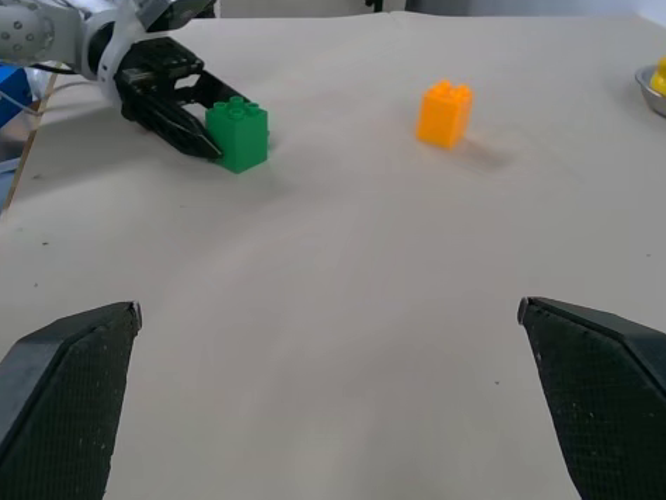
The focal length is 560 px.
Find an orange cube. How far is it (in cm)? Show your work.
Position in the image: (444, 107)
Edge pixels: (437, 144), (451, 85)
Size in pixels = √((451 - 437)² + (144 - 85)²) = 61 px
True size ≈ 4.6 cm
Distance = focal length × true size / size in pixels = 560 × 4.6 / 61 = 42.2 cm
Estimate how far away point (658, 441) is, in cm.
6.7
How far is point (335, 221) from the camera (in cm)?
35.4
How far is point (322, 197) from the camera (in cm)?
37.5
